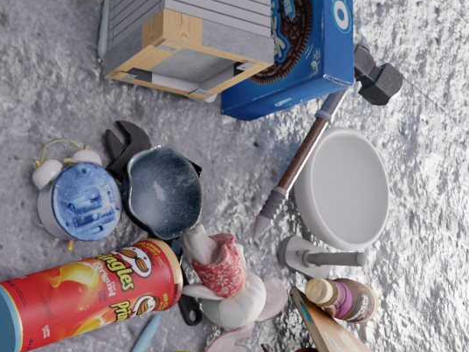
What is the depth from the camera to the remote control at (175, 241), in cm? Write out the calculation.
Edges: (194, 162), (173, 251)
Real span parallel to the image plane ~ 11.2 cm
Apparent span = sqrt((194 - 173)**2 + (251 - 162)**2) = 91 px
Focal length ~ 800 px
Depth = focal length * real span / apparent span = 800 * 11.2 / 91 = 98.5 cm
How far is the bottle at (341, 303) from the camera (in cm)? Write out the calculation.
Edges: (305, 288), (378, 306)
Real span parallel to the image plane ~ 10.4 cm
Apparent span = sqrt((378 - 305)**2 + (306 - 288)**2) = 75 px
Depth = focal length * real span / apparent span = 800 * 10.4 / 75 = 110.9 cm
